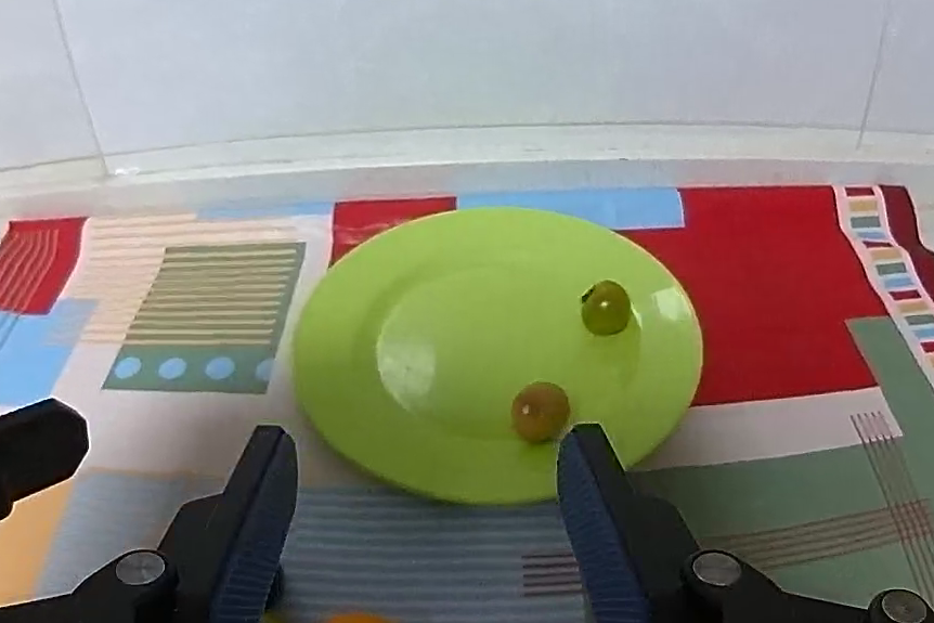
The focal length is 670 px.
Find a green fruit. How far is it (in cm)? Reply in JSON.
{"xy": [607, 310], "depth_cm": 34.9}
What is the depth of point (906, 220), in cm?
40.6
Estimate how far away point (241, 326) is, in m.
0.395
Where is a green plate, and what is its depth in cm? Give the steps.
Position in the image: (426, 329)
Edge pixels: (295, 356), (701, 356)
Size in pixels = 701 - 295 = 406 px
True size: about 21.2 cm
Depth = focal length * true size / size in pixels = 670 * 21.2 / 406 = 35.0 cm
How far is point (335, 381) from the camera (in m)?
0.335
